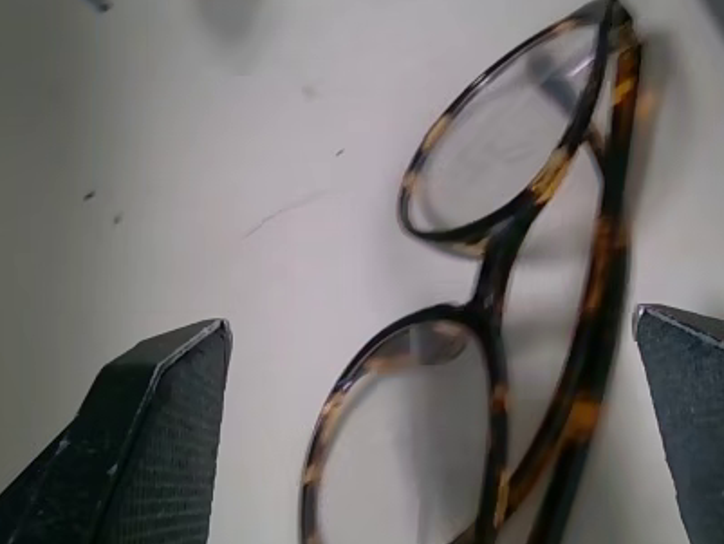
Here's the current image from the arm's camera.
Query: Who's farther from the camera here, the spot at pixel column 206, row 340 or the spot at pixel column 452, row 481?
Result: The spot at pixel column 452, row 481
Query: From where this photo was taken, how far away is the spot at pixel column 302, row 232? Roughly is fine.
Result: 163 millimetres
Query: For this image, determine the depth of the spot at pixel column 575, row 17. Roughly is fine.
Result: 165 millimetres
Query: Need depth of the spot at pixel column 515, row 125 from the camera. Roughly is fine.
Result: 157 millimetres
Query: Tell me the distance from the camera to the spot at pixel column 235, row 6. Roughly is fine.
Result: 206 millimetres
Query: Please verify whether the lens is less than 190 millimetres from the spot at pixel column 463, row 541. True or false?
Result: True
